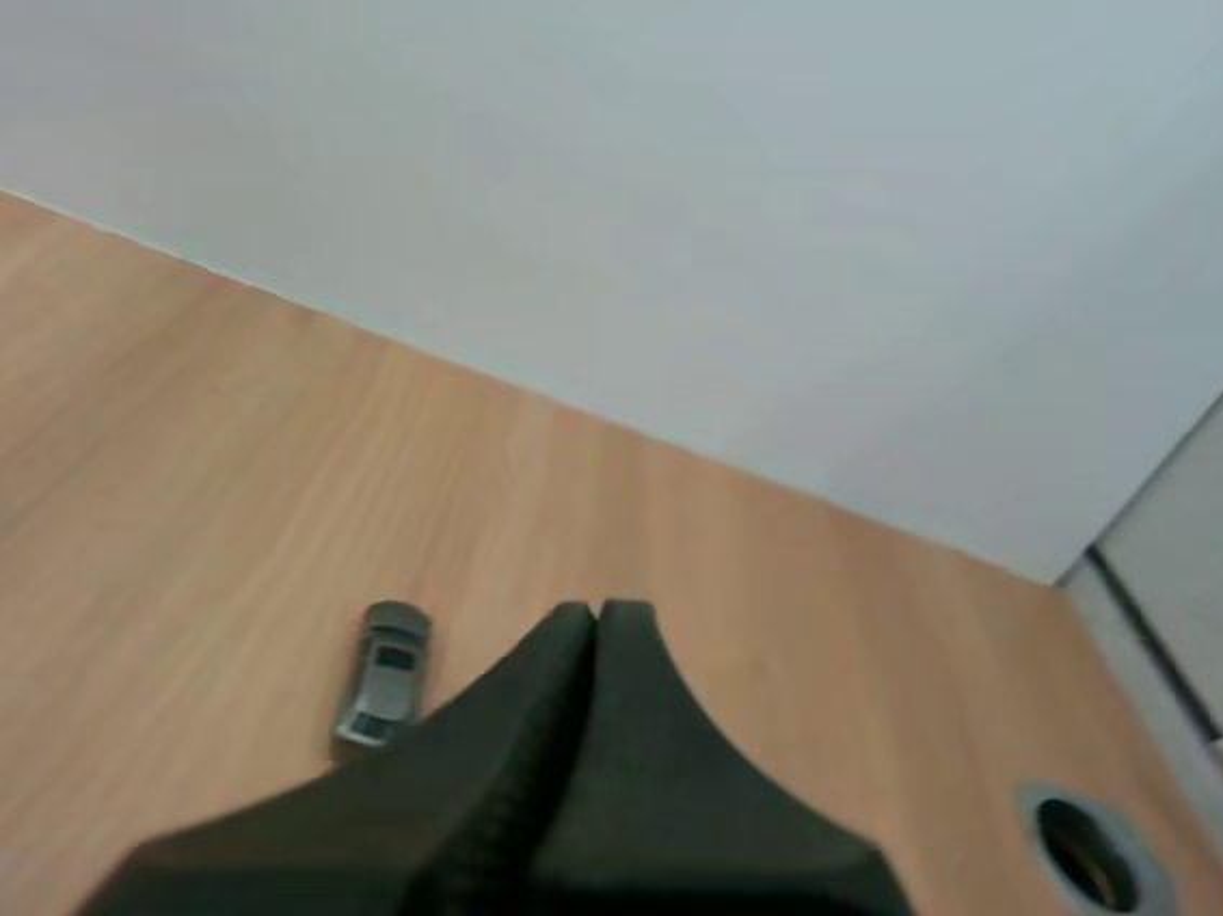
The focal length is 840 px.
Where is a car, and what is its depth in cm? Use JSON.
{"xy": [381, 705], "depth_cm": 27.8}
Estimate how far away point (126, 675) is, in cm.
26.9
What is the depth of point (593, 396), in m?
0.515
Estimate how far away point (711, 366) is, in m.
0.506
